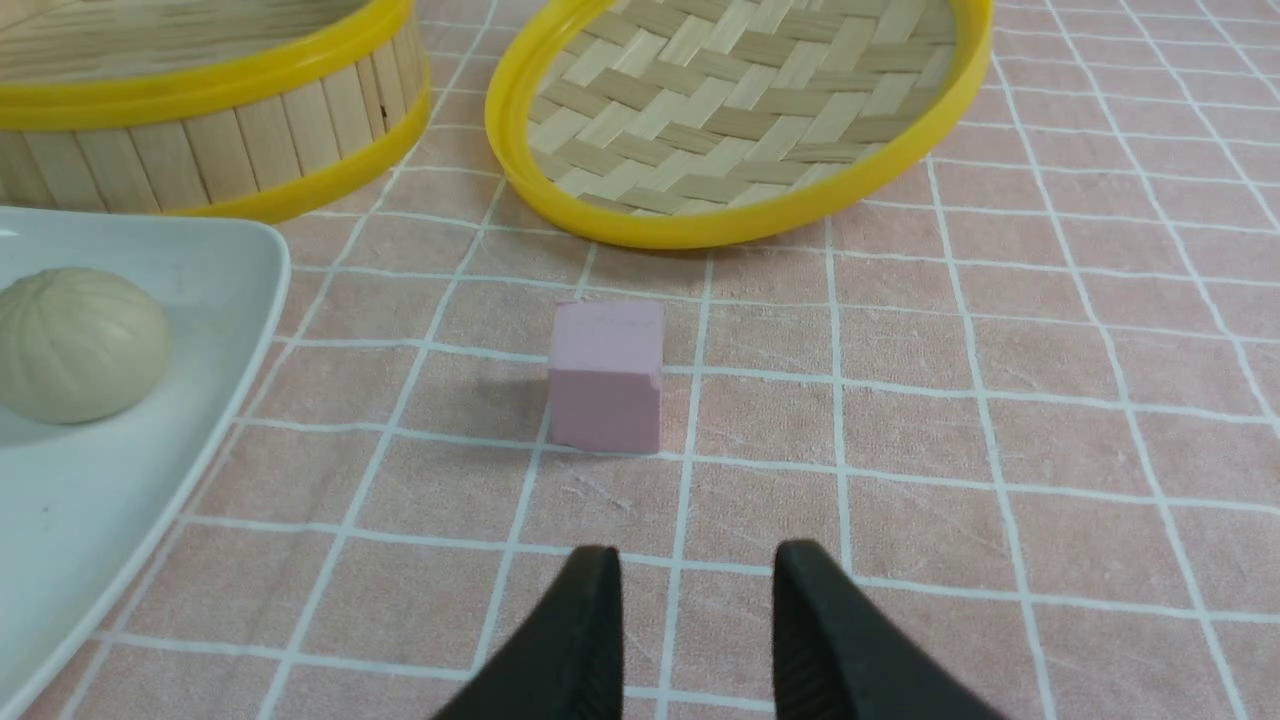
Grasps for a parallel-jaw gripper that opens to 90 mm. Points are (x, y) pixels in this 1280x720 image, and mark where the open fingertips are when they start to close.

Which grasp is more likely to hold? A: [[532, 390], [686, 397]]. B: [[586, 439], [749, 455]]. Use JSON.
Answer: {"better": "A", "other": "finger_hits_object"}

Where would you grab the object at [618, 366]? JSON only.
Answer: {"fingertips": [[523, 394], [694, 399]]}

